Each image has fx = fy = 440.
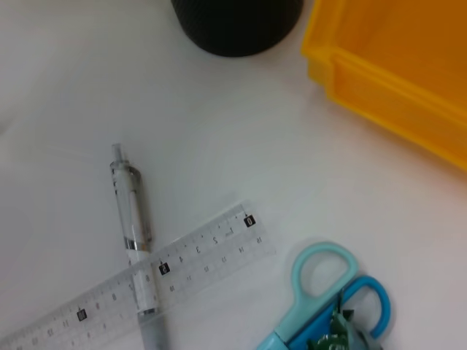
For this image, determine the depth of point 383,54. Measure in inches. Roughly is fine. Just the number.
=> 10
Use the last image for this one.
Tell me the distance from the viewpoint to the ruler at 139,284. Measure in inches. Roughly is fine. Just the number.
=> 9
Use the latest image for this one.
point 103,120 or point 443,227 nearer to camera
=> point 443,227
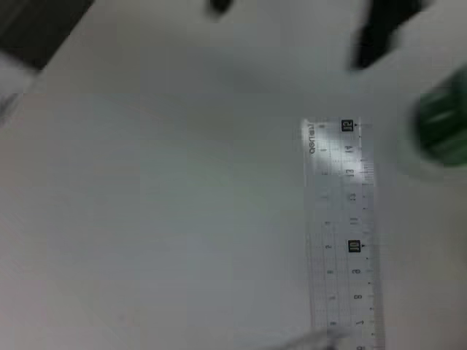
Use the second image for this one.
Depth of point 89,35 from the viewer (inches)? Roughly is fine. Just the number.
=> 12
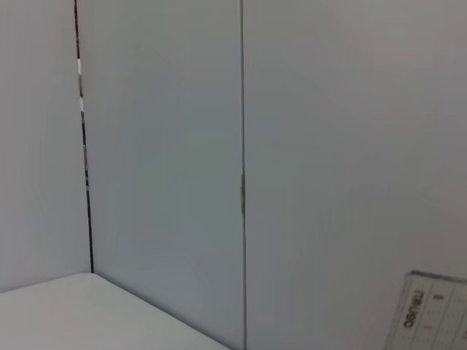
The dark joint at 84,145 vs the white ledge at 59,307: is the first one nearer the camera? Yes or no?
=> no
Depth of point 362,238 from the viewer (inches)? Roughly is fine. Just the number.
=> 16
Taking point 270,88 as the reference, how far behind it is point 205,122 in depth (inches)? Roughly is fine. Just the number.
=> 3
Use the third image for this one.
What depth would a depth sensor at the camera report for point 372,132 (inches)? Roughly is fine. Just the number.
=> 15
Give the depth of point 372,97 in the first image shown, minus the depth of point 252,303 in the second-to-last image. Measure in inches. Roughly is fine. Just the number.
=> -3
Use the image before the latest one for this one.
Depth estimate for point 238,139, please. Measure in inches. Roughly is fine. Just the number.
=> 12
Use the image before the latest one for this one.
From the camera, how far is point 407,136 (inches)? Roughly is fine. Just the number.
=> 13
